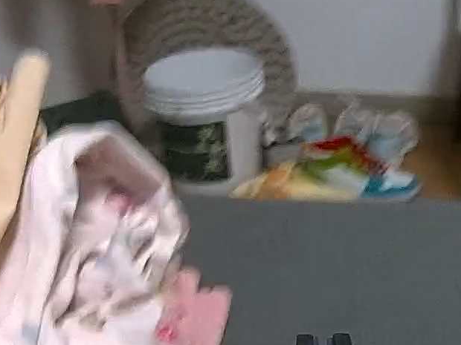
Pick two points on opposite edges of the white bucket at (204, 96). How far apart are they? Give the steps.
Real size ≈ 21.6 cm
Edge pixels: (156, 121), (261, 121)
Size in pixels = 261 - 156 = 105 px
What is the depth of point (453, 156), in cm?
130.6
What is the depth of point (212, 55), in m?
1.169
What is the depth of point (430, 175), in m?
1.243
